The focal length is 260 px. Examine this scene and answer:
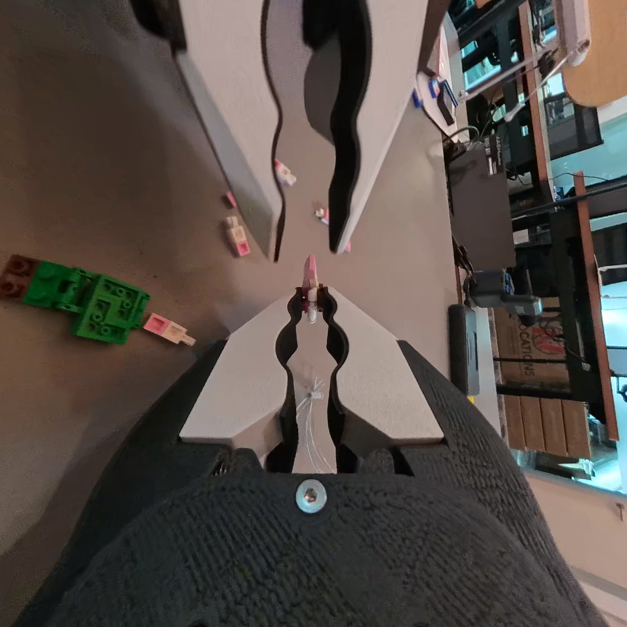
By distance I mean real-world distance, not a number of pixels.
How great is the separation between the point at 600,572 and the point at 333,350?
190.49 inches

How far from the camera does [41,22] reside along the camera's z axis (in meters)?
0.104

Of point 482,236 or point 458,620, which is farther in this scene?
point 482,236

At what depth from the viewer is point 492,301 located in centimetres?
45.5

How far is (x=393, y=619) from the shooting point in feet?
0.122

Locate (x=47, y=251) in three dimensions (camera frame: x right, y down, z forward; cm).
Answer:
(-10.1, -2.4, 10.0)

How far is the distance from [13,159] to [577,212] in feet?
5.963

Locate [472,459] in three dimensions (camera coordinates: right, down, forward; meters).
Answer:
(0.036, 0.033, 0.060)

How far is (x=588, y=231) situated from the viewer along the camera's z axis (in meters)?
1.181

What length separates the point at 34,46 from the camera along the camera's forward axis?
10.2 centimetres

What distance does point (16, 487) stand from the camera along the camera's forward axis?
0.293ft

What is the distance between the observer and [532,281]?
6.887ft

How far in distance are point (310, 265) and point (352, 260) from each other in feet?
0.365

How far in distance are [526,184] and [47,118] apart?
231.7 centimetres

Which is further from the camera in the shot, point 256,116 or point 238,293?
point 238,293

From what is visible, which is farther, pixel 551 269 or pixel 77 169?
pixel 551 269

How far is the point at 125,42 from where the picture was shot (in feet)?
0.407
